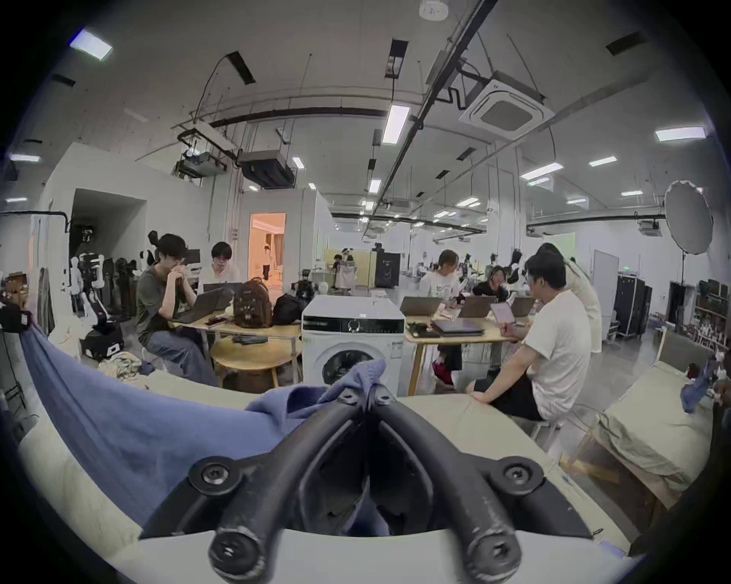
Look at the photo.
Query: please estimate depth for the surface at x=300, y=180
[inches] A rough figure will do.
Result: roughly 250 inches
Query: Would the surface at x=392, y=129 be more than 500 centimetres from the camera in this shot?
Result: no
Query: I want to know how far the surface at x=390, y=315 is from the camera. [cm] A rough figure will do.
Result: roughly 123 centimetres
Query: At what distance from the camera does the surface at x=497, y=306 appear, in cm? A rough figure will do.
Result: roughly 151 centimetres
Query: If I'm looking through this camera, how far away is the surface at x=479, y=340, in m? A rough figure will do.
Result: roughly 1.18 metres
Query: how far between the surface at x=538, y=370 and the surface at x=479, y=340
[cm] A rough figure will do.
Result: roughly 44 centimetres
